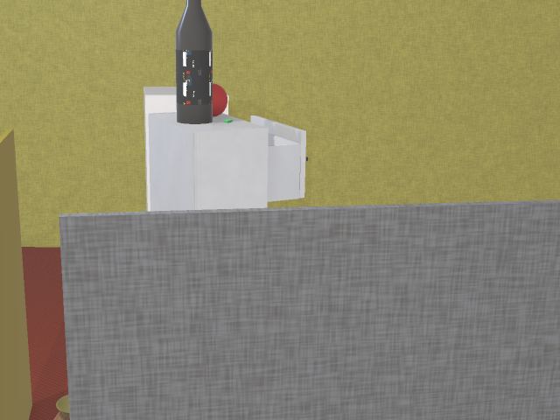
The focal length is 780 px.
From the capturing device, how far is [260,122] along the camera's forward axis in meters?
1.807

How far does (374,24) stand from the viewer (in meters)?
5.095

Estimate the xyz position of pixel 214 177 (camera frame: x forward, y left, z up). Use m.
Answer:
(1.548, 0.130, 0.065)

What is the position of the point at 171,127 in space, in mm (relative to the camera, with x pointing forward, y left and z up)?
(1616, 227, 172)

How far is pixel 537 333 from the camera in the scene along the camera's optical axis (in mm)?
1483

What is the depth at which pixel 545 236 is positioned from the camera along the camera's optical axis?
143.3cm

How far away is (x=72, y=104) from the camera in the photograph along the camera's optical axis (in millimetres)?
5172

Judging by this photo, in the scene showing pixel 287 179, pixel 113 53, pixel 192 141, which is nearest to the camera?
pixel 192 141

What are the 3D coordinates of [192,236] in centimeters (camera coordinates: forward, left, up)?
(130.8, 14.8, -4.5)

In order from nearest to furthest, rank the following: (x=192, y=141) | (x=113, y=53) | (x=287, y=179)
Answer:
(x=192, y=141)
(x=287, y=179)
(x=113, y=53)

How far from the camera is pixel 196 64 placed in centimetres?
158.0

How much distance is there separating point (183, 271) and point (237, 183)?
1.015ft

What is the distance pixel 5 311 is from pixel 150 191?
3.909 feet

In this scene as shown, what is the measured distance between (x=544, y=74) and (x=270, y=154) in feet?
13.437

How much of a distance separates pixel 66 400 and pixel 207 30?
0.883m

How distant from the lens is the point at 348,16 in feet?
16.655

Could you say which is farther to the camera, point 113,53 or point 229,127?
point 113,53

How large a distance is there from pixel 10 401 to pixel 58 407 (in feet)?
3.836

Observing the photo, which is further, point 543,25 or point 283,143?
point 543,25

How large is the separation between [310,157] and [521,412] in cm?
387.0

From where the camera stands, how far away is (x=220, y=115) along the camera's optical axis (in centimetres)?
173.8

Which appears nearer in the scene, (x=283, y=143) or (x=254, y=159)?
(x=254, y=159)

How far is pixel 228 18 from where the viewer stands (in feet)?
16.599
